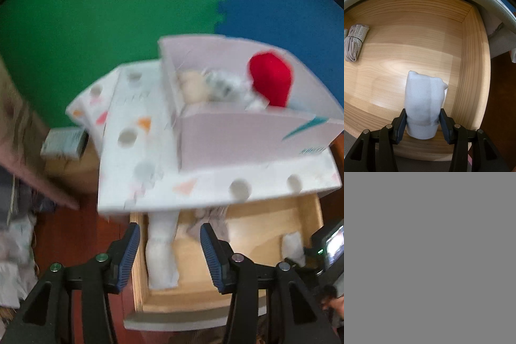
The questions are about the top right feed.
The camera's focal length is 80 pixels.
camera depth of the white roll located at (425, 100) (millimetres):
97
the white roll located at (425, 100) aperture needed (millimetres):
48
